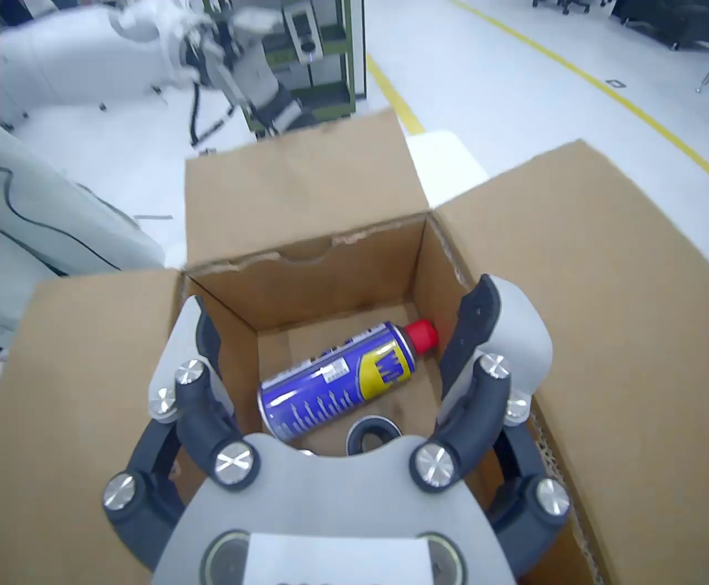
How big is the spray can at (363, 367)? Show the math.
Real size ≈ 18.7 cm
Edge pixels: (262, 417), (435, 332)
Size in pixels = √((435 − 262)² + (417 − 332)²) = 193 px
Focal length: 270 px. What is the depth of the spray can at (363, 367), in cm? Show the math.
Depth = focal length × real size ÷ size in pixels = 270 × 18.7 ÷ 193 = 26.2 cm
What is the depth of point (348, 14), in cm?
114.1
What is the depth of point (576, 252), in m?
0.155
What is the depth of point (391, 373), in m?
0.253
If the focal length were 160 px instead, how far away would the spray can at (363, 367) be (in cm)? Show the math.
Depth = focal length × real size ÷ size in pixels = 160 × 18.7 ÷ 193 = 15.5 cm
